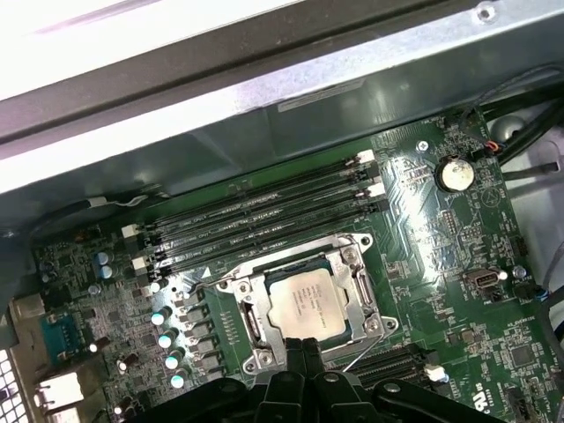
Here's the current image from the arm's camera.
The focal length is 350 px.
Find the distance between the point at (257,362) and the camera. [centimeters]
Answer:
21.9 centimeters
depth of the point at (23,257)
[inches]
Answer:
7.2 inches
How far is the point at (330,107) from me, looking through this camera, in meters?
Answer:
0.136 meters
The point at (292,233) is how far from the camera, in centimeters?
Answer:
22.0 centimeters
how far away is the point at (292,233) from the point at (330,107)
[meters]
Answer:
0.100 meters
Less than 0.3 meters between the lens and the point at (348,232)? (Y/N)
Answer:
Y
